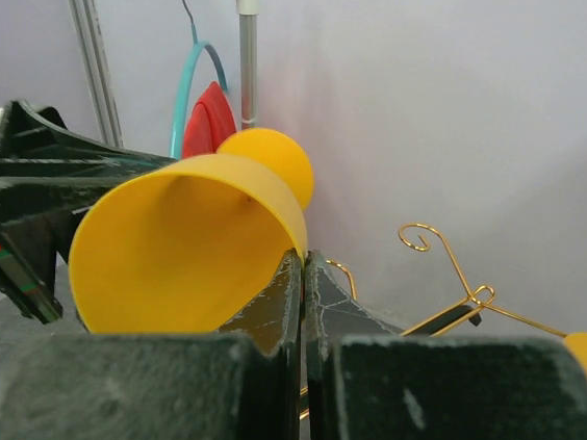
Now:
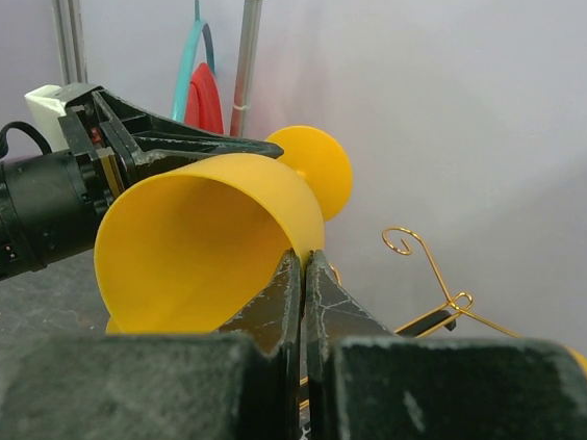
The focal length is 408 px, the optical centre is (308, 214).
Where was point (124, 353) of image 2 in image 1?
on the gripper
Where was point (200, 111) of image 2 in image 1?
[211, 130]
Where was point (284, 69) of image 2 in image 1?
[290, 79]
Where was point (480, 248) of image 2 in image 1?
[503, 238]
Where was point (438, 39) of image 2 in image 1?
[435, 31]
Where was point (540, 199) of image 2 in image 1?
[560, 182]
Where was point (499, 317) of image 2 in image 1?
[532, 309]
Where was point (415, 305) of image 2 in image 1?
[444, 301]
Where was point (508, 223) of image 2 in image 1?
[529, 210]
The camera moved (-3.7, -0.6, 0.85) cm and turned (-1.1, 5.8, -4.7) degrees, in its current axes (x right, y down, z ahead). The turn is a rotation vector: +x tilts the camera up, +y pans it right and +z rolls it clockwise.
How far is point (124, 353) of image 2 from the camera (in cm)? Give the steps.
Match in image 1: it moves with the camera, so can't triangulate
Depth by eye: about 3.4 cm
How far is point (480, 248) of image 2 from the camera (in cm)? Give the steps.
Match in image 1: (503, 238)
Lens distortion: small
With the camera's turn undone = (503, 238) rotated by (1.1, -5.8, 4.7) degrees = (452, 243)
Parallax in x = 452 - 480 = -28 px
Pixels from centre = 452 - 308 = 144 px
Depth = (focal length * move right - pixels from centre * move ahead) / parallax = (408 * (-3.7) - 144 * 0.85) / (-28) = (-1509.6 - 122.4) / (-28) = -1632 / (-28) = 58.3 cm
